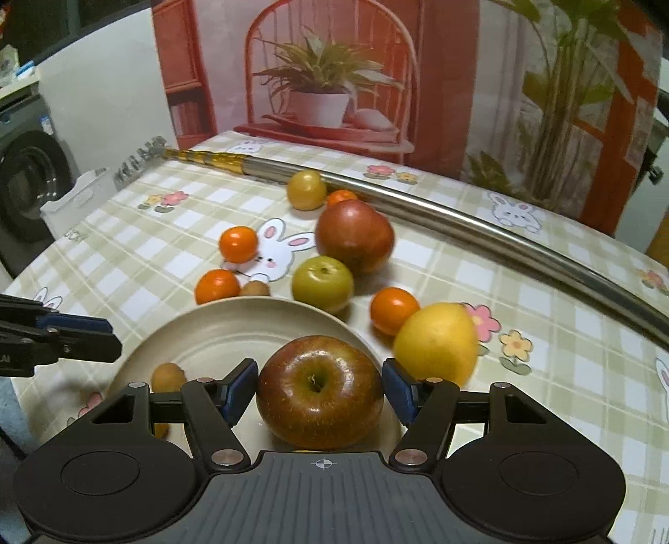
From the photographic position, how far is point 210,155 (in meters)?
0.463

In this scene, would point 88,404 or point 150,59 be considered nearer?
point 88,404

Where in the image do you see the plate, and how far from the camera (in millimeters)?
[217, 330], 229 millimeters

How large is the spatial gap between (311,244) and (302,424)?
8.70 inches

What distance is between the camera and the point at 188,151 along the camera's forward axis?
0.497m

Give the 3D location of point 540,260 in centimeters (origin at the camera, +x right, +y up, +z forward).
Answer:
(21.9, 3.2, 25.3)

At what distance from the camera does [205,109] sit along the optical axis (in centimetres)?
72.7

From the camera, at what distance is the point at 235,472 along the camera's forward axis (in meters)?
0.053

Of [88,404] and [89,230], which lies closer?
[88,404]

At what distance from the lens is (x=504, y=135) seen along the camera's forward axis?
1.566ft

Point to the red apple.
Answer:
(319,392)

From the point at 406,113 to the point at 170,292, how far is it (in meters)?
0.560

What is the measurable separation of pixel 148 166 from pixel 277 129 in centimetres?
33.0

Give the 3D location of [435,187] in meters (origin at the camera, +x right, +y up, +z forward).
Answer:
(0.160, 0.145, 0.396)

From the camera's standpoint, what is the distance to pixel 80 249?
13.61 inches

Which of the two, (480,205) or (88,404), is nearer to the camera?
(88,404)

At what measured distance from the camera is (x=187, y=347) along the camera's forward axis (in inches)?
8.72

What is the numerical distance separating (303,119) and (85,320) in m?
0.655

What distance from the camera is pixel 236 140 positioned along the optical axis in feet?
1.871
